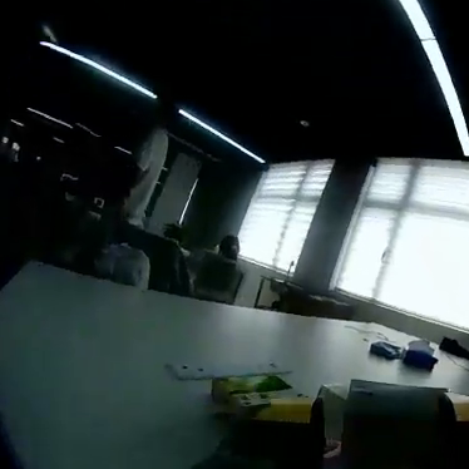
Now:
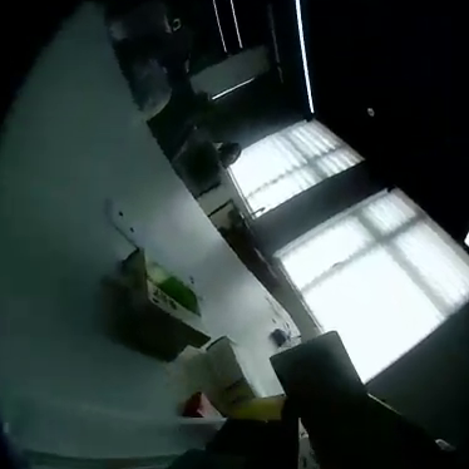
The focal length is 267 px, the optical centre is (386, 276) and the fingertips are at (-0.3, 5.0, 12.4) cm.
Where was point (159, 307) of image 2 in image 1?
[255, 405]
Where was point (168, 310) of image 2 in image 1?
[266, 401]
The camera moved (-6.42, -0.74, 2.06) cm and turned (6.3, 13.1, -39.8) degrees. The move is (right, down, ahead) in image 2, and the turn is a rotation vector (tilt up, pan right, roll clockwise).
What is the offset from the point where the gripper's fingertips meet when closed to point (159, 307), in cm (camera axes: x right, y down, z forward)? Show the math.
In image 1: (255, 405)
Lens distortion: too large to triangulate
Estimated depth ≈ 18.8 cm
Right of the camera ≈ -22.1 cm
Down from the camera ≈ 3.1 cm
Offset = (right, down, depth) - fingertips = (-22.1, 3.1, 18.8) - (-0.3, 5.0, 12.4) = (-21.8, -1.9, 6.4) cm
Is that point where the fingertips would close? no
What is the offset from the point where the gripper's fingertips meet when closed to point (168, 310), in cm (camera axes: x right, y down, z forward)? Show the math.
In image 1: (266, 401)
Lens distortion: too large to triangulate
Estimated depth ≈ 20.3 cm
Right of the camera ≈ -22.3 cm
Down from the camera ≈ 3.5 cm
Offset = (right, down, depth) - fingertips = (-22.3, 3.5, 20.3) - (-0.3, 5.0, 12.4) = (-22.0, -1.5, 7.9) cm
Is that point where the fingertips would close? no
